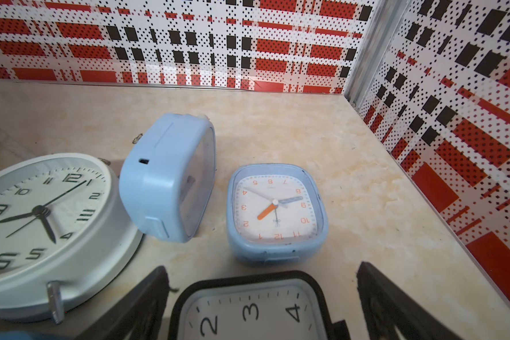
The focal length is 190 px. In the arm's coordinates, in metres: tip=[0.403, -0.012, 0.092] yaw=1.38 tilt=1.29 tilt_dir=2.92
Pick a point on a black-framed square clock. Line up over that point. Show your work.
Black-framed square clock: pixel (250, 312)
Going straight down, the gripper lands at: (252, 306)
Offset right in the image ≈ -0.001 m
Offset up in the image ≈ -0.003 m
Image right, in the arm's axes = (cos(yaw), sin(yaw)) = (cos(1.38), sin(1.38)) = (0.190, 0.982)
Image up, in the arm's axes = (-sin(yaw), cos(yaw)) = (-0.982, 0.190)
Move = offset right · image right + offset up · image up = -0.001 · (0.190, 0.982) + (-0.003) · (-0.982, 0.190) = (0.003, -0.002) m
Goal = tip + move = (0.403, -0.012) + (0.003, -0.002) = (0.406, -0.014) m
Length of the move = √(0.003² + (-0.002)²) = 0.004 m
Lined up before the move (within 0.02 m)? 0.004 < 0.02, so yes
